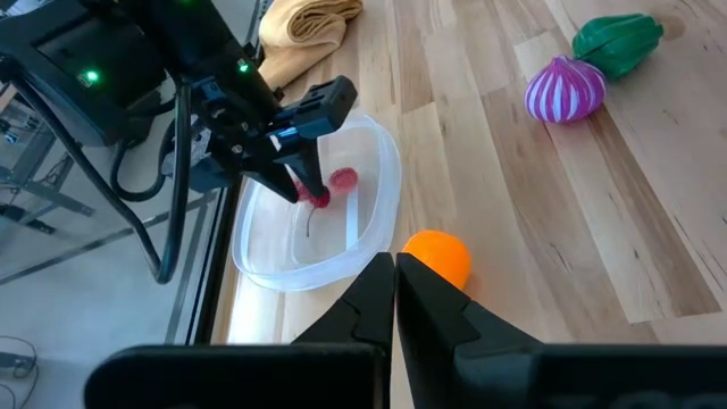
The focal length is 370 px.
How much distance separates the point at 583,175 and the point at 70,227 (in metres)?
3.72

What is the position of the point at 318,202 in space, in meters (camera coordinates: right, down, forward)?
(-0.048, -0.005, 0.373)

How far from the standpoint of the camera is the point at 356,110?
435mm

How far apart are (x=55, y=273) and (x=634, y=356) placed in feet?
11.77

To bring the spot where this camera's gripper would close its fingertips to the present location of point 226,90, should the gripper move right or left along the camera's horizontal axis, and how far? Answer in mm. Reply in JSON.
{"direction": "left", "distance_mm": 108}

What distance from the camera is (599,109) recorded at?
0.934ft

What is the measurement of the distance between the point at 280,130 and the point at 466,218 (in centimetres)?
16.4

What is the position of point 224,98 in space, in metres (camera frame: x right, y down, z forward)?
(-0.100, -0.077, 0.258)

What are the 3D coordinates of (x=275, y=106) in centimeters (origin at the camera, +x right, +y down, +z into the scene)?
(-7.3, -8.2, 29.5)

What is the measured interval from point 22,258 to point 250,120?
13.438 feet

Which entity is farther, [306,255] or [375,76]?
[375,76]

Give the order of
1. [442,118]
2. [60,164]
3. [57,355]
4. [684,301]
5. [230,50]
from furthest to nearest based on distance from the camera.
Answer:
1. [60,164]
2. [57,355]
3. [442,118]
4. [230,50]
5. [684,301]

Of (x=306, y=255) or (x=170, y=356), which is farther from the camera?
(x=306, y=255)

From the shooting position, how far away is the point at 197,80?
25.1cm

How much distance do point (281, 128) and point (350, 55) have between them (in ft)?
0.87

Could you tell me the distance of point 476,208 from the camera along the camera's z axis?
0.975ft

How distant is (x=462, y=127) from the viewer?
34.2 centimetres

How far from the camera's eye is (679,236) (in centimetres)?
22.1

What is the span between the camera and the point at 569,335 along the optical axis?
22.6 centimetres

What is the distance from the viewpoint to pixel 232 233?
0.44m

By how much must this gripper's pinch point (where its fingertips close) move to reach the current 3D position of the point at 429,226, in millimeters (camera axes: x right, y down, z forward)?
(43, -3, 201)

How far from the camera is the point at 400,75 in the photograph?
425 mm

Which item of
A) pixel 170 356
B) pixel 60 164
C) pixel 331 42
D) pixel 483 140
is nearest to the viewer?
pixel 170 356

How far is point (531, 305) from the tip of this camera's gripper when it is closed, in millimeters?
174

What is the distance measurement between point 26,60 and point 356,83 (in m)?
0.33

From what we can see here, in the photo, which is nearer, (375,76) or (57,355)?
(375,76)

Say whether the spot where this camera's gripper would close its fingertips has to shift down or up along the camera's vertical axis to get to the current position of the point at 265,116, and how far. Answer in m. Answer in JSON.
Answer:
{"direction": "up", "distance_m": 0.090}
